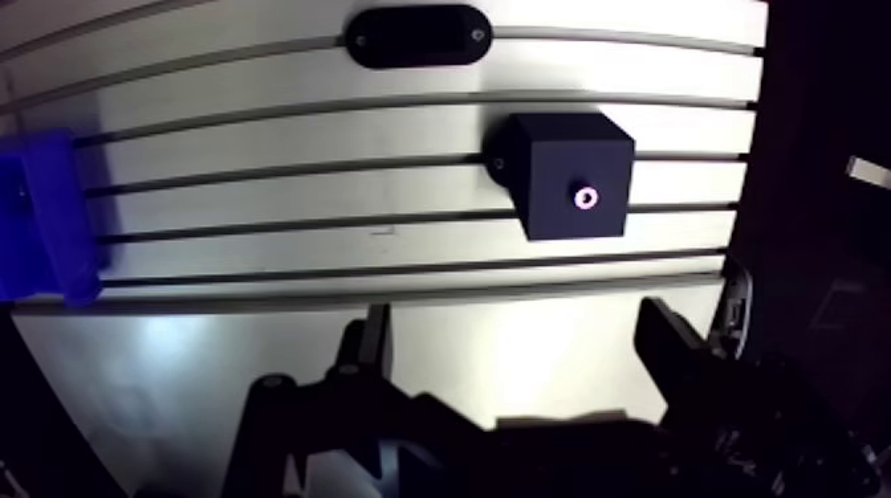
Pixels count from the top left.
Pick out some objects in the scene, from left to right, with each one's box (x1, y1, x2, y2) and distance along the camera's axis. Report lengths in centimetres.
- blue plastic bin: [0, 130, 102, 306]; 33.5 cm
- black oval plate: [345, 4, 493, 69]; 33.7 cm
- black box: [484, 113, 635, 240]; 33.0 cm
- small pink ring: [574, 187, 599, 211]; 33.6 cm

